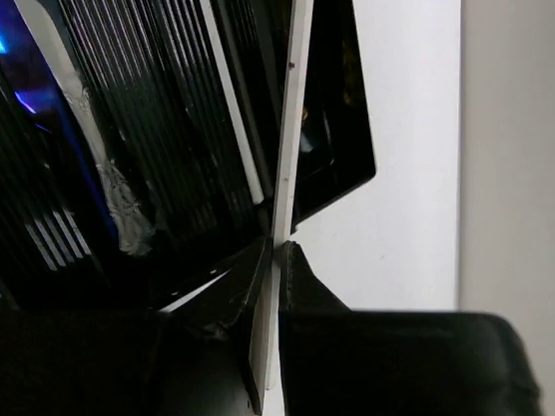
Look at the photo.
does the spot at pixel (500,22) exceed 30 cm in distance from the camera Answer: Yes
Camera distance of the spot at pixel (427,37)? Answer: Approx. 38.2 cm
Tell me if the spot at pixel (468,184) is nearer to the camera than 60 cm. Answer: Yes
